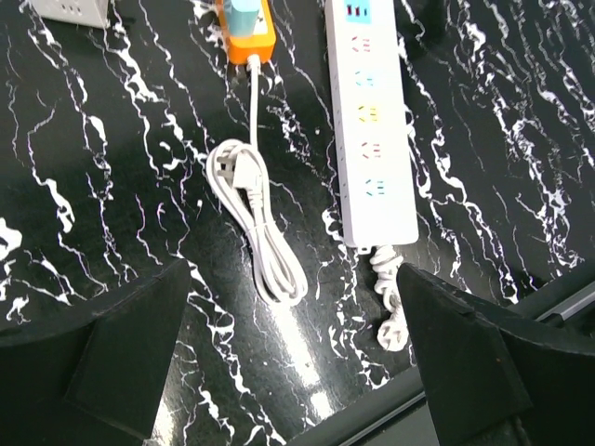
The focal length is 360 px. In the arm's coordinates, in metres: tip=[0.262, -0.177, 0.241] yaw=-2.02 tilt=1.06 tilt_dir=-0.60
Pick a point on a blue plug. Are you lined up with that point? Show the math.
Blue plug: at (240, 16)
Spot straight below the gripper: (234, 282)
Offset right in the picture ≈ -0.013 m
Offset up in the picture ≈ 0.247 m
Picture right, in the arm's axes = (cos(yaw), sin(yaw)) = (cos(-2.02), sin(-2.02)) = (-0.434, -0.901)
Picture up, in the arm's axes = (-sin(yaw), cos(yaw)) = (0.901, -0.434)
Move = offset right × picture right + offset up × picture up = -0.013 × (-0.434, -0.901) + 0.247 × (0.901, -0.434) = (0.228, -0.095) m
Goal = tip + move = (0.262, -0.177) + (0.228, -0.095) = (0.490, -0.272) m
Length of the move = √(0.228² + (-0.095)²) = 0.247 m
Lined up (within 0.02 m)? 0.247 ≥ 0.02, so no
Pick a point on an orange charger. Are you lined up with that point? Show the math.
Orange charger: at (258, 44)
Spot straight below the gripper: (234, 282)
Offset right in the picture ≈ 0.010 m
Offset up in the picture ≈ 0.246 m
Picture right, in the arm's axes = (cos(yaw), sin(yaw)) = (cos(-2.02), sin(-2.02)) = (-0.434, -0.901)
Picture up, in the arm's axes = (-sin(yaw), cos(yaw)) = (0.901, -0.434)
Move = offset right × picture right + offset up × picture up = 0.010 × (-0.434, -0.901) + 0.246 × (0.901, -0.434) = (0.217, -0.116) m
Goal = tip + move = (0.262, -0.177) + (0.217, -0.116) = (0.479, -0.293) m
Length of the move = √(0.217² + (-0.116)²) = 0.246 m
Lined up (within 0.02 m)? 0.246 ≥ 0.02, so no
